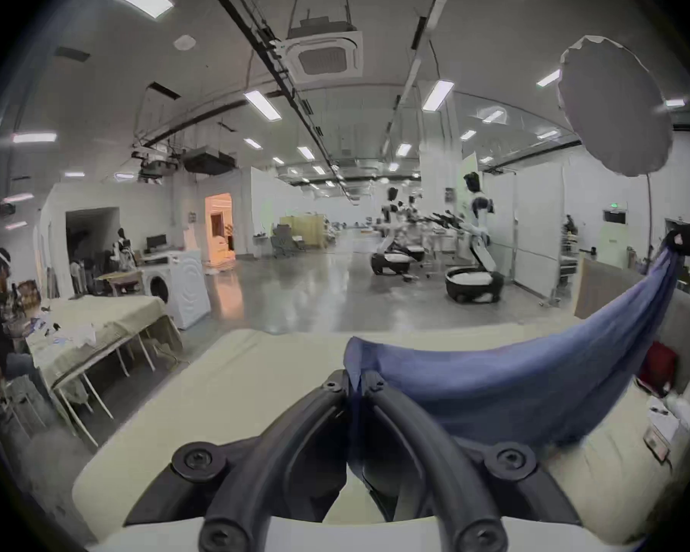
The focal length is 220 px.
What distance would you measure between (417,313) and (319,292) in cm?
153.4

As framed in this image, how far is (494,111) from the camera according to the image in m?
4.785

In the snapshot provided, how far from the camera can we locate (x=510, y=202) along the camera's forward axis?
266.2 centimetres

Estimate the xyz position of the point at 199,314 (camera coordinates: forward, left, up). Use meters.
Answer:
(2.224, 1.757, -0.461)

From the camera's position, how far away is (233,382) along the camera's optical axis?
2.104 feet

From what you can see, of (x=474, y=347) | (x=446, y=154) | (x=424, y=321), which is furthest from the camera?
(x=446, y=154)

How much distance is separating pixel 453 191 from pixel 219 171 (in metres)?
7.185

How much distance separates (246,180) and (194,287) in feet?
17.200

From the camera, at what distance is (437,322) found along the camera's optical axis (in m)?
1.987

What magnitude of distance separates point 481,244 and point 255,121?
311.44 inches

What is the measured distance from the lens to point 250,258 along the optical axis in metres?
6.651

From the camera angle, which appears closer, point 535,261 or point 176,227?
point 535,261

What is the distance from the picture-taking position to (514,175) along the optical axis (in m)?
2.447

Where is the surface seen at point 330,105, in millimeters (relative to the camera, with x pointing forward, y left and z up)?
(5767, 530, 5679)

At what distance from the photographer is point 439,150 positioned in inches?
194.43

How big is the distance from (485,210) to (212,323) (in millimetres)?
3359

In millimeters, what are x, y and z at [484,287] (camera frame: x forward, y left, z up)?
(2151, -1585, -135)

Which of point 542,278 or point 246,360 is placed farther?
point 542,278

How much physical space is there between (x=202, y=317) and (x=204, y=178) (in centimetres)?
628.3

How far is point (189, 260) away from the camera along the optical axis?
81.45 inches

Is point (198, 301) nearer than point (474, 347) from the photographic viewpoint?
No

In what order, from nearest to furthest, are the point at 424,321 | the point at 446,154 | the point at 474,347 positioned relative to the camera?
the point at 474,347 < the point at 424,321 < the point at 446,154

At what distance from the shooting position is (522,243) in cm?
250.4
